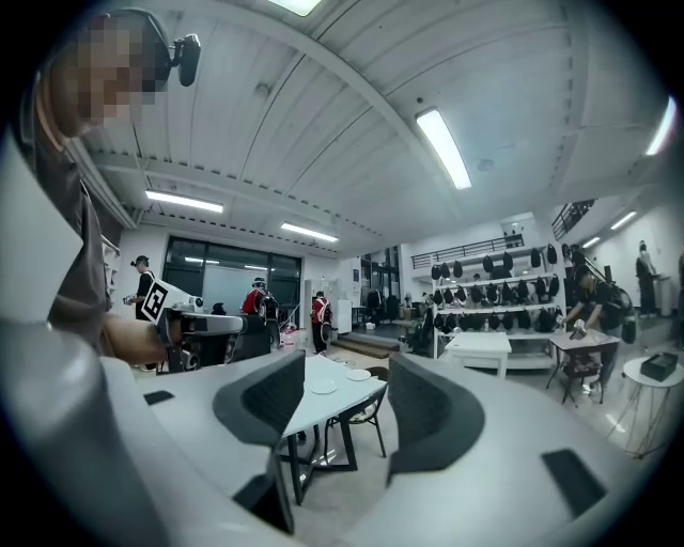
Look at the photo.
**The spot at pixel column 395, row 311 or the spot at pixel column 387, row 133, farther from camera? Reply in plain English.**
My answer is the spot at pixel column 395, row 311.

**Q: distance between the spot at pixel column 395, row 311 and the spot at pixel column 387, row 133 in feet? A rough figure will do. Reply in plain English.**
The distance is about 18 ft.

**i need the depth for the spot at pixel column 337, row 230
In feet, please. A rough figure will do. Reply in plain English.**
Roughly 12 ft.

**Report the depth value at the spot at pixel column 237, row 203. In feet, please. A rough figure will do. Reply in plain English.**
Close to 8 ft.

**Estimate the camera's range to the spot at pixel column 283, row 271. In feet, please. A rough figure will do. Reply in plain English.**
Maybe 15 ft.

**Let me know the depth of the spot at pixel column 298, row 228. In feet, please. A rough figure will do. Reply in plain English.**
Maybe 9 ft.

